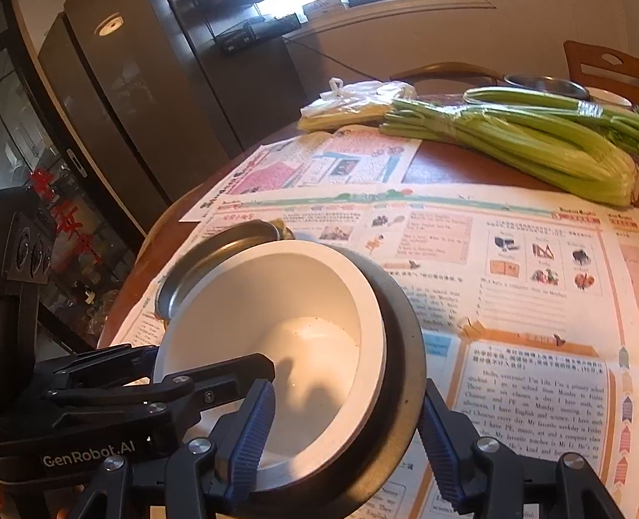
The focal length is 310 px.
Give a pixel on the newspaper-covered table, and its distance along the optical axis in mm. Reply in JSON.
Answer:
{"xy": [523, 276], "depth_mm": 200}

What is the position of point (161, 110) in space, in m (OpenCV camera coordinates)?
(-0.553, -0.538, 0.887)

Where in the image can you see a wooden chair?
[614,76]

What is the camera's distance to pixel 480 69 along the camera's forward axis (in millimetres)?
921

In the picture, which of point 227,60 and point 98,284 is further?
point 98,284

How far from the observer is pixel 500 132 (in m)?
0.296

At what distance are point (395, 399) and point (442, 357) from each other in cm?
10.5

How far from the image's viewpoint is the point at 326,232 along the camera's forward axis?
1.073ft

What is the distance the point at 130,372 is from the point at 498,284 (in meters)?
0.259

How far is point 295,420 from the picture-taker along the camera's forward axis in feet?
0.436

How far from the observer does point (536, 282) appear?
192mm

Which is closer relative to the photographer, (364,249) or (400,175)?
(364,249)

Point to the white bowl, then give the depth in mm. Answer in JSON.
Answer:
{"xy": [273, 336], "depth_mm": 162}

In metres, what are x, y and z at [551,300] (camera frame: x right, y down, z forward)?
(0.167, 0.024, 0.176)

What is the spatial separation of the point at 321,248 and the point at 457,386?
11.9cm

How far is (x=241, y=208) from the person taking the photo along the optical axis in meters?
0.441

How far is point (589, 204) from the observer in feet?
0.749

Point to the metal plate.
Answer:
[208, 261]

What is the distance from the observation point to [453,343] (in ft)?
0.603

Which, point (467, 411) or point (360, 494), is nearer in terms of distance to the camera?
point (360, 494)

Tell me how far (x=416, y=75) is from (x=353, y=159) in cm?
96.7

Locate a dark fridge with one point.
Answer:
(113, 106)
